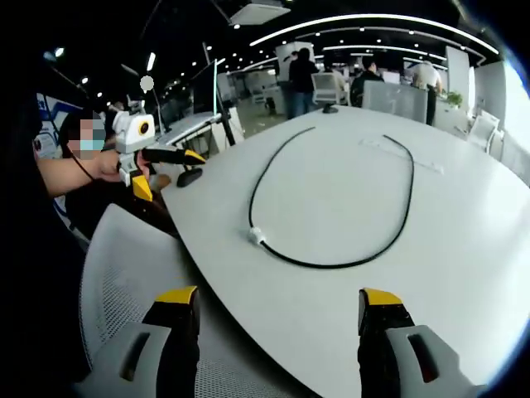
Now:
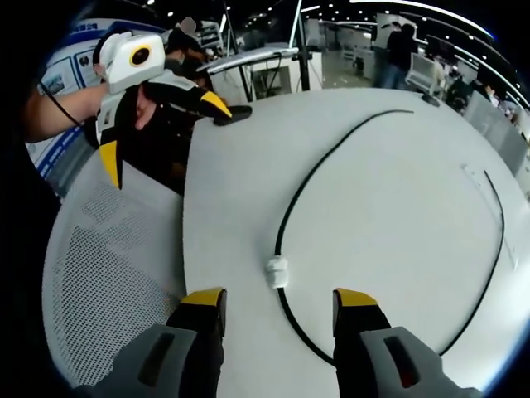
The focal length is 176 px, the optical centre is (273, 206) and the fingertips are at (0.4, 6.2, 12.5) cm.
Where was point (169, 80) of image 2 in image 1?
[159, 147]
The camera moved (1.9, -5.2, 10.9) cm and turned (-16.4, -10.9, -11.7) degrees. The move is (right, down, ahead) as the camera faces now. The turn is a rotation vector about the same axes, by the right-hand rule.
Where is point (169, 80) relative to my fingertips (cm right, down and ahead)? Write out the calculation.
Match in image 1: (159, 147)
Lens distortion: too large to triangulate
Estimated depth ≈ 15.4 cm
Right of the camera ≈ -13.6 cm
Down from the camera ≈ -16.4 cm
From the fingertips = (right, down, depth) - fingertips = (-13.6, -16.4, 15.4) - (0.4, 6.2, 12.5) = (-14.0, -22.6, 2.9) cm
Would the fingertips close on that exact spot? no
